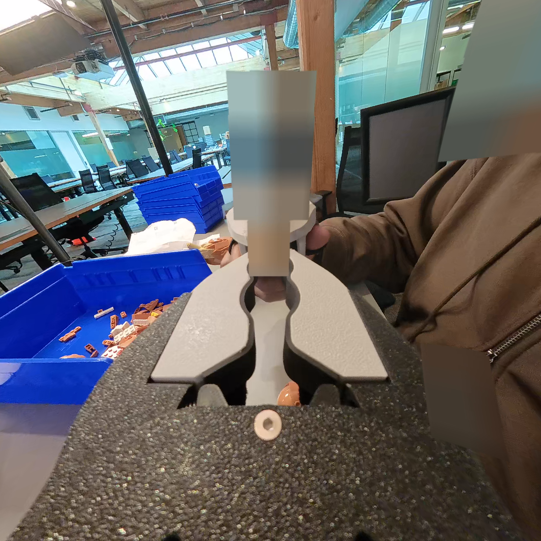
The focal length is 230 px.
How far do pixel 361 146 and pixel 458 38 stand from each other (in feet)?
17.58

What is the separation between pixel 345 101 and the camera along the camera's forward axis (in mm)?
4305

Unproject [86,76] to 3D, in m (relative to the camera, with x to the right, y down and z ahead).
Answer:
(-3.624, -3.818, 4.460)

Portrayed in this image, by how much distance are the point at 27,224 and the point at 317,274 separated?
2.56 metres

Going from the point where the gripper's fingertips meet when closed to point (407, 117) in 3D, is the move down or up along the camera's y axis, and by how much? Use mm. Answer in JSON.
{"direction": "up", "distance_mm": 449}

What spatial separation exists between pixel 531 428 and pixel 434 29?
3297 millimetres

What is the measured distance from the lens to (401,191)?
2.587 feet

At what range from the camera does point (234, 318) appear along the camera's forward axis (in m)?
0.08

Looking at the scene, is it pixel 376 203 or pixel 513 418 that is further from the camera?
pixel 376 203

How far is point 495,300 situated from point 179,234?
66.4cm

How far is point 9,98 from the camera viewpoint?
186.59 inches

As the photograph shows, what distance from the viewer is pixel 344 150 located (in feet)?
5.13

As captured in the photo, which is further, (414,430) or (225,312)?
(225,312)

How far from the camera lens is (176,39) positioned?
4.58 m

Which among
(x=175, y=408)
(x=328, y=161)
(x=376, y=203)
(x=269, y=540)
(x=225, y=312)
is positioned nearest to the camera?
(x=269, y=540)

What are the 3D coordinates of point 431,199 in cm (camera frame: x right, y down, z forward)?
(25.0, -11.1, 35.3)

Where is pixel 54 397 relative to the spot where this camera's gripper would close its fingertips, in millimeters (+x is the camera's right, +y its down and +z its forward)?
(-256, 160, 126)

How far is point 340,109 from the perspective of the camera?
175.26 inches

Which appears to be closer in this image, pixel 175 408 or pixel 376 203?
pixel 175 408

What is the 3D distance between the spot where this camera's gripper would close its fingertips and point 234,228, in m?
0.03

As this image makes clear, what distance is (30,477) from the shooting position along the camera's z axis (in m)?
0.22

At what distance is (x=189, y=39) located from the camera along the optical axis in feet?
15.03

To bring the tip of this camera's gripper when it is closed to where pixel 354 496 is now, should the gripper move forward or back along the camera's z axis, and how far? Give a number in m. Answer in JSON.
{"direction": "back", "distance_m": 0.104}

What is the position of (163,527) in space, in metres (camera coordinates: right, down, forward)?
(-0.018, 0.042, 0.037)

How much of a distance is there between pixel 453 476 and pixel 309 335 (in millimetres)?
43

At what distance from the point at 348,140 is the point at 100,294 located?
165.3 centimetres

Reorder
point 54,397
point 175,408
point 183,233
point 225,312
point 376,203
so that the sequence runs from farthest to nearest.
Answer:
point 376,203 > point 183,233 > point 54,397 > point 225,312 > point 175,408
